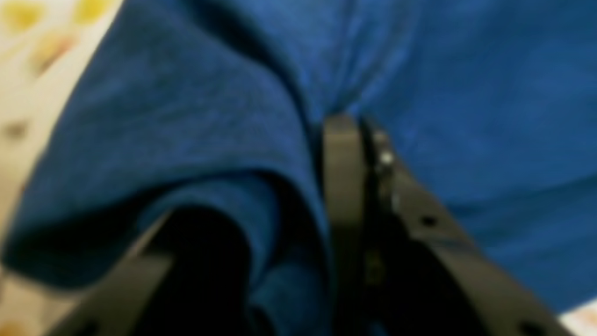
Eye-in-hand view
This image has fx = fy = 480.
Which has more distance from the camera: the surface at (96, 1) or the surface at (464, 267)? The surface at (96, 1).
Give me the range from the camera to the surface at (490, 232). 18.5 centimetres.
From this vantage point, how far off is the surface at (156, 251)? 8.1 centimetres.
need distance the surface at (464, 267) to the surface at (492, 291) 0.6 centimetres.
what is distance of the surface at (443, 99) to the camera 17.8 centimetres.
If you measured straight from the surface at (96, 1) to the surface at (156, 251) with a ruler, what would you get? 14.3 centimetres.
